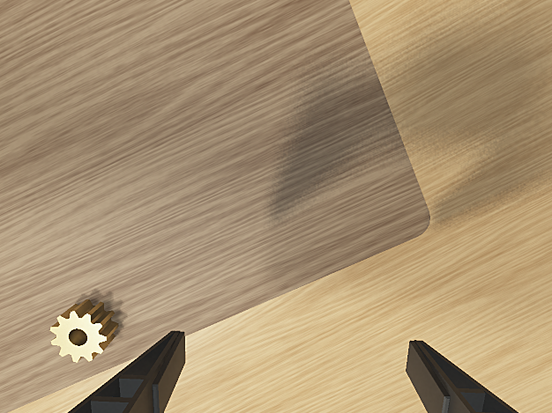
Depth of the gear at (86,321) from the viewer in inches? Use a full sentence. The depth of the gear at (86,321) is 7.6 inches.
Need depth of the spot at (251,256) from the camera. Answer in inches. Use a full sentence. The photo places the spot at (251,256) at a depth of 8.0 inches.
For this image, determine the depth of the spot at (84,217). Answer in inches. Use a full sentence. Measured from the camera, the spot at (84,217) is 7.8 inches away.
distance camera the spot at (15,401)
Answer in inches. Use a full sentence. The photo places the spot at (15,401) at a depth of 8.7 inches.
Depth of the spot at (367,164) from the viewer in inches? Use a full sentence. The photo places the spot at (367,164) at a depth of 7.6 inches.
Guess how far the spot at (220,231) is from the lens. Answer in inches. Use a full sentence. The camera sees the spot at (220,231) at a depth of 7.9 inches.
